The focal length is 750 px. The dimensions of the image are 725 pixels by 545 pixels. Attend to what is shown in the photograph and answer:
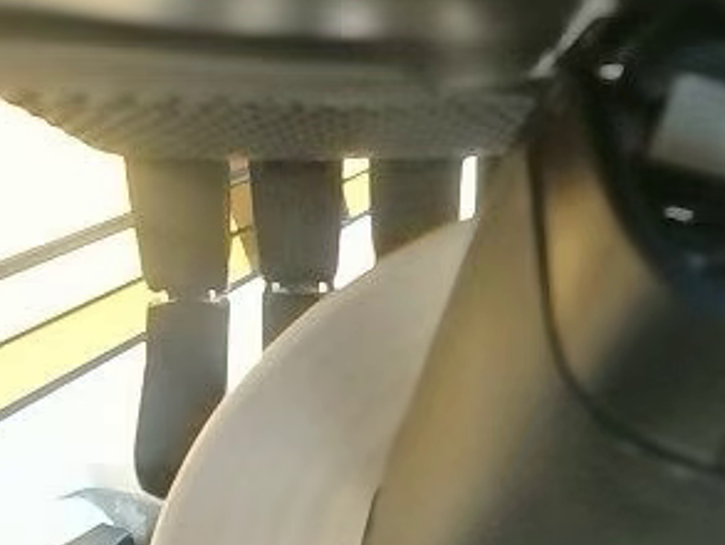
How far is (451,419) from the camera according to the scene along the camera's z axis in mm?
76

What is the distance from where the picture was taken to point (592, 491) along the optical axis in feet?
0.206

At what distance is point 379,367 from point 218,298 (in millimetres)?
30

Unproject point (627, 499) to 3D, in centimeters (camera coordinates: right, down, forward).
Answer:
(2.2, 1.9, 6.2)

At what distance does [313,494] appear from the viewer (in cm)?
12.7

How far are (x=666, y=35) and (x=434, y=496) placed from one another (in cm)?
4.9

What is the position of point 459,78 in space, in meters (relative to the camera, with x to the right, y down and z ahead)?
(0.008, -0.016, 0.064)

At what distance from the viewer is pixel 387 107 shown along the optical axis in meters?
0.070

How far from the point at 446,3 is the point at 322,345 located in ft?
0.234

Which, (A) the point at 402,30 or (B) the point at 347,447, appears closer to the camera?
(A) the point at 402,30

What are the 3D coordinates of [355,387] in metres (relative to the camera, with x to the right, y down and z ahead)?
(-0.001, 0.019, 0.124)

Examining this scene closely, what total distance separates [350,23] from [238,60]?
10 mm

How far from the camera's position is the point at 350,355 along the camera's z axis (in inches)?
4.80

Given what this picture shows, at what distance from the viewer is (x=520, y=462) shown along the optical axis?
0.217 feet

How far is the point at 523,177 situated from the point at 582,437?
23 mm

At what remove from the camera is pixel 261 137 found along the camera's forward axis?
80 mm

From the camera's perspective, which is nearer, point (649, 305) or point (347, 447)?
point (649, 305)

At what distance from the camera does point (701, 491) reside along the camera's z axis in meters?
0.060

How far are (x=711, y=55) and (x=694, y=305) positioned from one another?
0.019 m

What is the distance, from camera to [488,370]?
70 mm

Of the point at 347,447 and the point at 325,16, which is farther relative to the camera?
the point at 347,447
